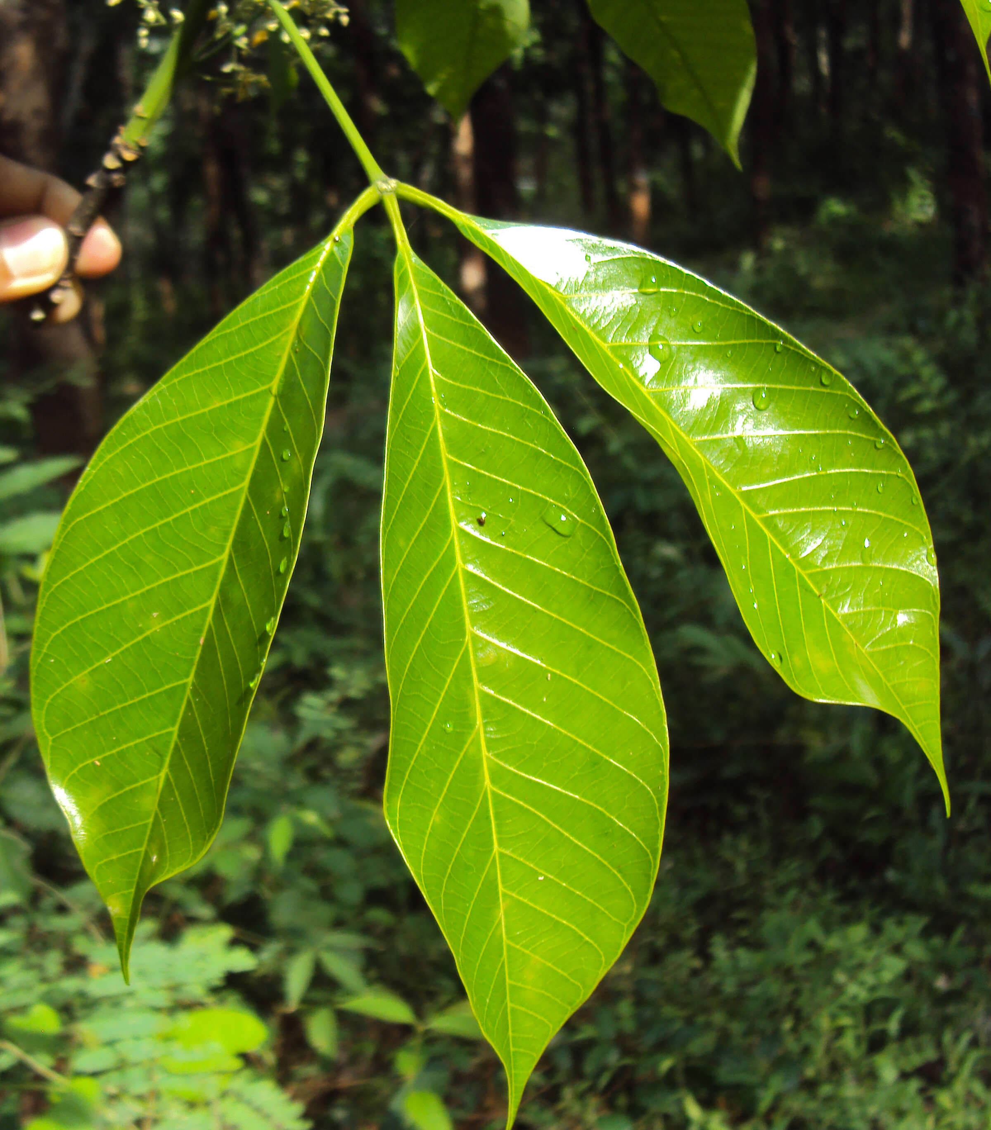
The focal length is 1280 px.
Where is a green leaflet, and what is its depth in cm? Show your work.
Pixel: (511, 682)
Edges: (409, 254), (511, 1115)
Size in the image = sqrt((511 - 409)**2 + (1115 - 254)**2) = 867 px
True size ~ 16.0 cm
Depth = focal length * true size / size in the image = 1280 * 16.0 / 867 = 23.6 cm
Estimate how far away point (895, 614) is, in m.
0.246
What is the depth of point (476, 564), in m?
0.235
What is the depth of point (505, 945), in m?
0.236
